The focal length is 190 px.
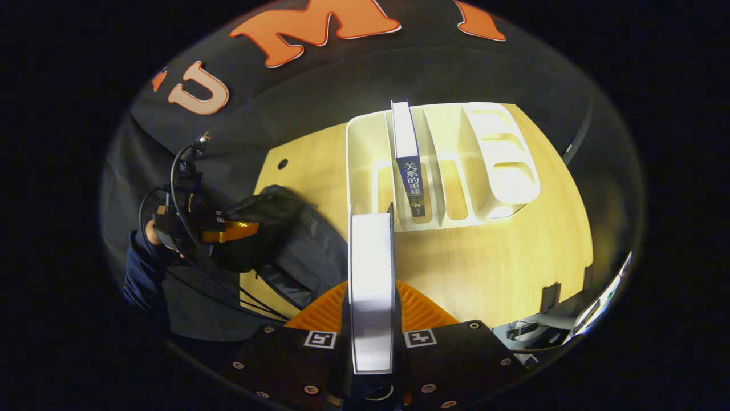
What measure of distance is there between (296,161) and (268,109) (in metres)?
0.261

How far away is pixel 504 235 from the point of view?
31.7 centimetres

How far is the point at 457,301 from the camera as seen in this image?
0.302 m

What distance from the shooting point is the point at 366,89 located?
442 mm

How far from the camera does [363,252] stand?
0.140 metres

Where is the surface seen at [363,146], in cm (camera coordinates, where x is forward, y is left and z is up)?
(41.4, 0.7, 17.3)

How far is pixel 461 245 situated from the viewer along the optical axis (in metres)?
0.349

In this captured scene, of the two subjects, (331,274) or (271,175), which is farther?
(271,175)

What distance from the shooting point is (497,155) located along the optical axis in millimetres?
248

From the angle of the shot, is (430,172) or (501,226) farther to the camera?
(430,172)

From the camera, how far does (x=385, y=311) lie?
0.370 feet

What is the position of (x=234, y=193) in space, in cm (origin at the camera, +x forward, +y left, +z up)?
(86.7, 77.5, 11.6)

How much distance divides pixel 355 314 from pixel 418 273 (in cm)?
28.1

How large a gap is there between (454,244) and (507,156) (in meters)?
0.232

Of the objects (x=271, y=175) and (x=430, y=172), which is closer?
(x=430, y=172)

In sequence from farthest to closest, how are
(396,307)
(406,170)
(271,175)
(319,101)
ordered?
(271,175)
(319,101)
(406,170)
(396,307)

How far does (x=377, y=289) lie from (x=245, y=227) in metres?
0.315

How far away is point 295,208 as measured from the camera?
1.421 feet

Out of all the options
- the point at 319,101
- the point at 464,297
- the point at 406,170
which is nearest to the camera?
the point at 406,170

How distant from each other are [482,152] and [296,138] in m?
0.694

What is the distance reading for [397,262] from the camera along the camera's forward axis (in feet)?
1.257

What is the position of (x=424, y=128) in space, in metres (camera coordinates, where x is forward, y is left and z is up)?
(0.353, -0.127, 0.205)

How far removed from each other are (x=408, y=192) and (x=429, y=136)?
0.161 metres
